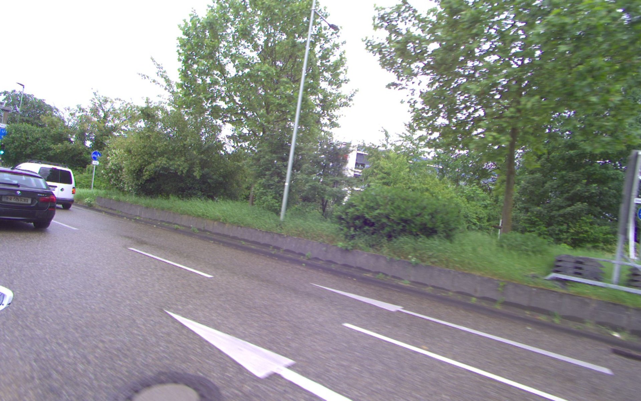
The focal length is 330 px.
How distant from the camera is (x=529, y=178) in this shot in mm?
23353

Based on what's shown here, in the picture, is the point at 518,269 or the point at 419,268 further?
the point at 419,268

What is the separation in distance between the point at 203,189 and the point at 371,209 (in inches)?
366

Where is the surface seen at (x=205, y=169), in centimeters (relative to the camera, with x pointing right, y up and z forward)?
(-498, 163, 1410)

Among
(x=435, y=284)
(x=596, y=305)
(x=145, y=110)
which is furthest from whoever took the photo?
(x=145, y=110)

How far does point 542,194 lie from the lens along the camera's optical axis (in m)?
22.0

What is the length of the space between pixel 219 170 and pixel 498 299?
39.4ft

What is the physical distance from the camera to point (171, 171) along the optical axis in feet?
45.4

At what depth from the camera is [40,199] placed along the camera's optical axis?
7669 mm

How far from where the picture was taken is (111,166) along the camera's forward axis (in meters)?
17.1

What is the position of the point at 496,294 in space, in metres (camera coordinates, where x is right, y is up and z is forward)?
(3.77, -1.76, 7.11)

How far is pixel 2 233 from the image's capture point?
7593mm

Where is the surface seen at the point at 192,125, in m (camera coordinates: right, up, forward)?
(-5.61, 3.50, 14.28)

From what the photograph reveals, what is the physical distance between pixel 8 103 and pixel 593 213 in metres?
47.9

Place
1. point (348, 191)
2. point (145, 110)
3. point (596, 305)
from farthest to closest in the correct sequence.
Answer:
point (145, 110)
point (348, 191)
point (596, 305)

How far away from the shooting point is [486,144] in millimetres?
7169

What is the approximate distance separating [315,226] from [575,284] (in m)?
6.42

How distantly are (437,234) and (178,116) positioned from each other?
12.0 meters

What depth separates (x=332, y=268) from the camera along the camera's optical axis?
29.0ft

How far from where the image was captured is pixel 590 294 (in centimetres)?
640

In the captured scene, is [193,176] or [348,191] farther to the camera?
[193,176]

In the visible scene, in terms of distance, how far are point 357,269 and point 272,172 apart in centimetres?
473

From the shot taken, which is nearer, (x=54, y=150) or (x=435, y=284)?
(x=435, y=284)
